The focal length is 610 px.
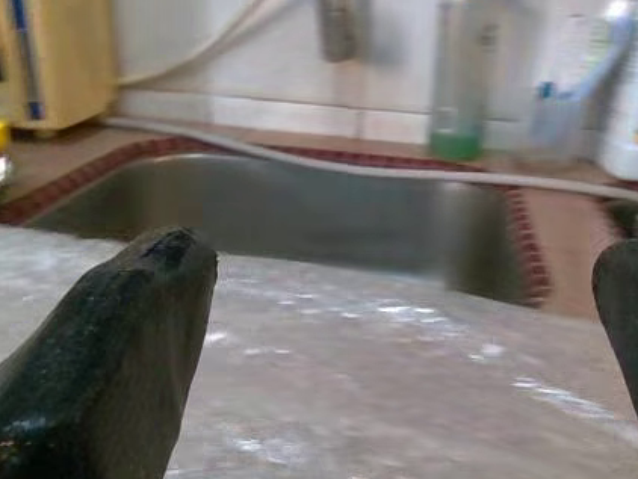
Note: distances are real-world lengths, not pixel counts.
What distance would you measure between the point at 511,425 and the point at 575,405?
0.03 meters

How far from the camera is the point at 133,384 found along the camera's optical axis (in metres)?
0.07

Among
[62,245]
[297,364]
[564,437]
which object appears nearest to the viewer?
[564,437]

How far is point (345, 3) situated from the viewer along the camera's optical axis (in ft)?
2.11

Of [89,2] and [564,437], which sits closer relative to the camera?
[564,437]

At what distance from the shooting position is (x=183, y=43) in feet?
2.40

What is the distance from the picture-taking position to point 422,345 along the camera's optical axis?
28.2 cm

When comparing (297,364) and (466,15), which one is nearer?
(297,364)

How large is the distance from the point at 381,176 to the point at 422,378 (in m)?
0.40

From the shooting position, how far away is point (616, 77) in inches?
23.52

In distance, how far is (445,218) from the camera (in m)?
0.63

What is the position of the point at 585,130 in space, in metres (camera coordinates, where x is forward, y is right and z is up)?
(0.634, 0.288, 0.118)

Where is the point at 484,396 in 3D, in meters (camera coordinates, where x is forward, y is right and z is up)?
(0.253, 0.070, -0.066)

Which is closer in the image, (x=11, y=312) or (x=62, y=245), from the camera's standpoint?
(x=11, y=312)

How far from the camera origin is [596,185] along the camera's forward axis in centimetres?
60.1

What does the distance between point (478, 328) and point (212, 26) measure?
0.56 m

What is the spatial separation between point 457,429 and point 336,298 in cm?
9.7

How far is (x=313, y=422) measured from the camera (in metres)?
0.24

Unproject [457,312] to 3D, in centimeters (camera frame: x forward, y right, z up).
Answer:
(30.3, 7.0, -3.6)

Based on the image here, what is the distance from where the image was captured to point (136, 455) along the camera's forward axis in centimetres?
7.2

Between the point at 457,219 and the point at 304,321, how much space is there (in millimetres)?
368

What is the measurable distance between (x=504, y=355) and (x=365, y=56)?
0.50 metres

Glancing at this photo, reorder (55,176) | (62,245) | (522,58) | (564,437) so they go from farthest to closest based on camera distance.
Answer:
(522,58) > (55,176) > (62,245) > (564,437)
